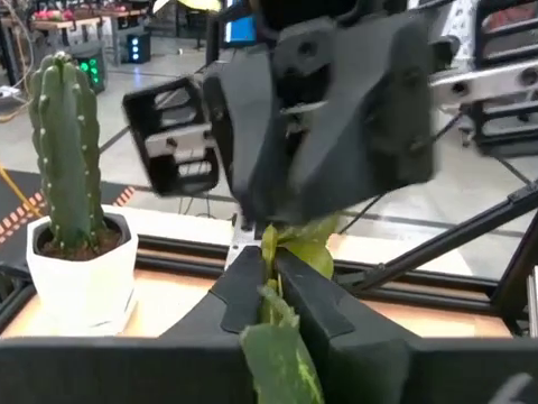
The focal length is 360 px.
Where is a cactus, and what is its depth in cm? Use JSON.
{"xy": [64, 106], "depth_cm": 34.9}
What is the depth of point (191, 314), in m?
0.067
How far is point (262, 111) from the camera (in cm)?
12.6
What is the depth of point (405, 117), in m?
0.125
